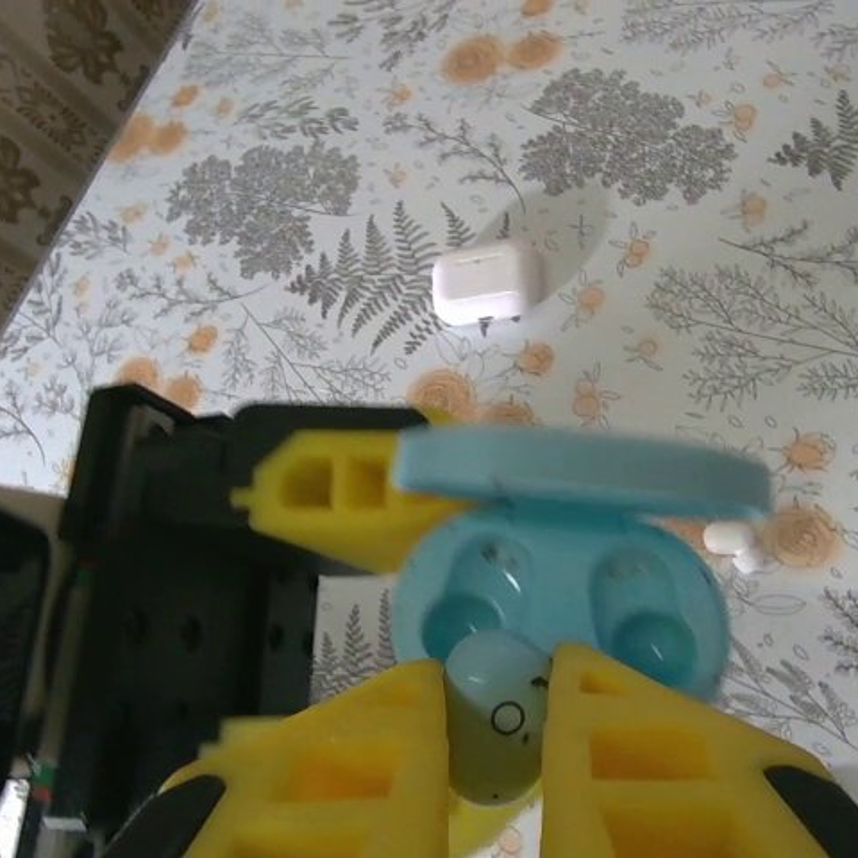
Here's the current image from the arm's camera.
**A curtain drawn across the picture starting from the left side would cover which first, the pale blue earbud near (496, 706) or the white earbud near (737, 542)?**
the pale blue earbud

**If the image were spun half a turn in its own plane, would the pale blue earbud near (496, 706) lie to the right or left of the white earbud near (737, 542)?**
right

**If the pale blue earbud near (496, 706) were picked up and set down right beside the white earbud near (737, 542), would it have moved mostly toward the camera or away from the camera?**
away from the camera

